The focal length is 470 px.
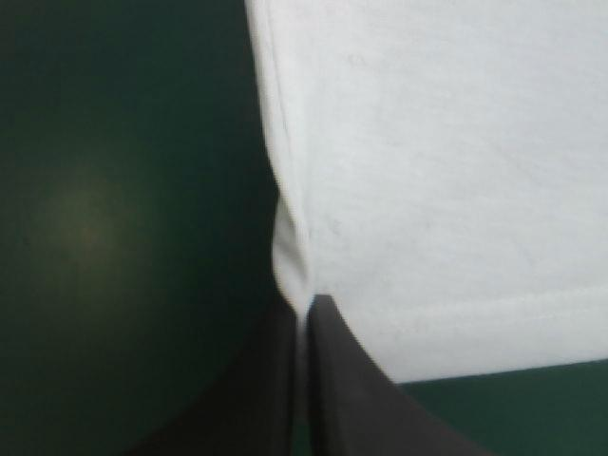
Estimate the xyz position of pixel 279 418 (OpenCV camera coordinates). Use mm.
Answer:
(-3, 30, 67)

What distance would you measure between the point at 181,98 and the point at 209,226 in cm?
3.9

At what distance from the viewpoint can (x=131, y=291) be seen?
14.7cm

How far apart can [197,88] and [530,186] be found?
0.104 metres

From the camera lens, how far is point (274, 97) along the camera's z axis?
0.135 metres

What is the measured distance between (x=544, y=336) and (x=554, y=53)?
84mm

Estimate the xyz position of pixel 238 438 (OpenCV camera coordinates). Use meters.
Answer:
(-0.008, 0.030, 0.061)

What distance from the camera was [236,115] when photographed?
0.141 metres

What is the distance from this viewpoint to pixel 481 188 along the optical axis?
141 millimetres

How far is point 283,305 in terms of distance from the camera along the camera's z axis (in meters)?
0.108

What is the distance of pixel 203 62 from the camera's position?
0.455 feet

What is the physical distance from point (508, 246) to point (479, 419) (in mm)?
59

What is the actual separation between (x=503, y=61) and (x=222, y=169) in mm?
90

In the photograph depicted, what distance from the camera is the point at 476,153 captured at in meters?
0.141

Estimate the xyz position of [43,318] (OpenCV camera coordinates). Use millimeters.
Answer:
(-80, 36, 148)

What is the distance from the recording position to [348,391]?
0.245 feet

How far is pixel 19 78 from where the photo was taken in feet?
0.455

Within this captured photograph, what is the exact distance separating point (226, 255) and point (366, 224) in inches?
1.77
